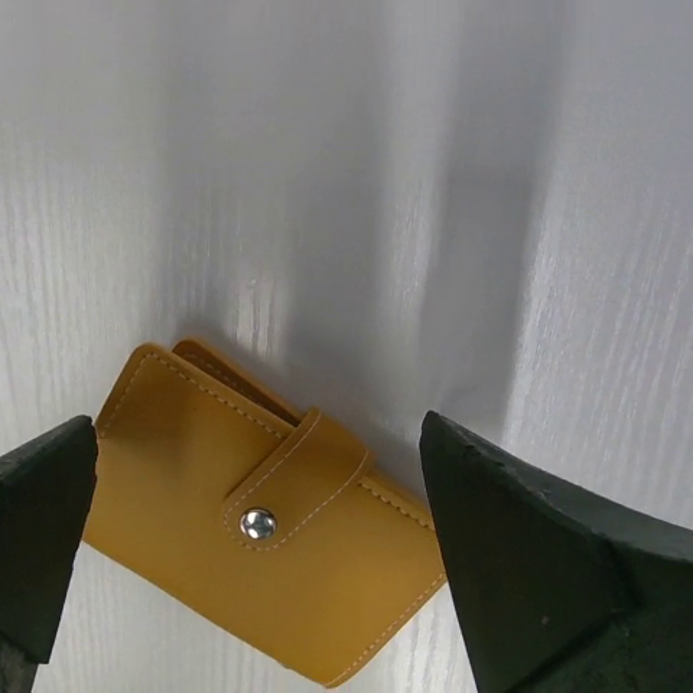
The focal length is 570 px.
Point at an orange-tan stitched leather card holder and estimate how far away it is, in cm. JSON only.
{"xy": [240, 498], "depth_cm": 15.4}
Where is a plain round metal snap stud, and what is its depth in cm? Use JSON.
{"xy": [256, 523], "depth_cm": 15.4}
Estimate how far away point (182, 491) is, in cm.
15.9
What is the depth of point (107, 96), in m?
0.14
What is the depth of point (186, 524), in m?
0.16
